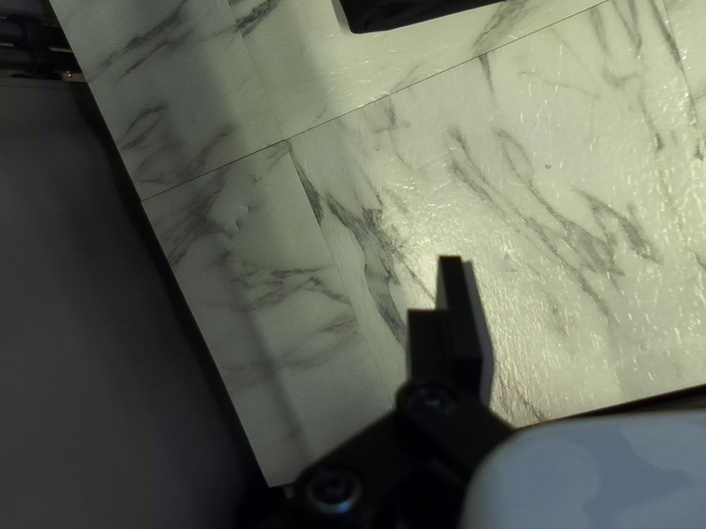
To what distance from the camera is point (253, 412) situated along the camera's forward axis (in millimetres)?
609

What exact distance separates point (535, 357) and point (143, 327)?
1.152 feet

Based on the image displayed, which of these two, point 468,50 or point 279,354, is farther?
point 279,354

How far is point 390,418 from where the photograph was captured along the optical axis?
0.103m

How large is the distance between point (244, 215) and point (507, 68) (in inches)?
10.04

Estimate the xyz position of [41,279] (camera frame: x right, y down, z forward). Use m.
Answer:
(-0.242, 0.012, 0.496)

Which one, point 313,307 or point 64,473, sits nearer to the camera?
point 64,473

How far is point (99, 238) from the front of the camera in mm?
564

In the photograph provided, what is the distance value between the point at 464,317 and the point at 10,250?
0.460 m

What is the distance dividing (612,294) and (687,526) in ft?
1.507

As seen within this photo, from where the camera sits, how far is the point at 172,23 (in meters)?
0.538

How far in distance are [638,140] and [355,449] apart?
434 mm

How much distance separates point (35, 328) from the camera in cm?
47.6

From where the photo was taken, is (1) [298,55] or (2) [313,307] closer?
(1) [298,55]

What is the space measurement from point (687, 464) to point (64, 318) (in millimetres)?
510

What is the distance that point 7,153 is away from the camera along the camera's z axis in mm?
508

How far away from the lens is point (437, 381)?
0.104 meters

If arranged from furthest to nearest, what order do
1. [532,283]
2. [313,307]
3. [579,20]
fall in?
[313,307] > [532,283] > [579,20]

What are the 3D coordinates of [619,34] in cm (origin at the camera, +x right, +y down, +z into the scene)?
(19.3, -16.7, 44.4)

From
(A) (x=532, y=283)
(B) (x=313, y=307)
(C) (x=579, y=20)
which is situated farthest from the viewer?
(B) (x=313, y=307)

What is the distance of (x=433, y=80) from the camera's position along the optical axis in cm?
48.9

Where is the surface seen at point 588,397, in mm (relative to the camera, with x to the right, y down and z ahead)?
(199, 113, 511)

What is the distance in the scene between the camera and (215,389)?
0.620 m
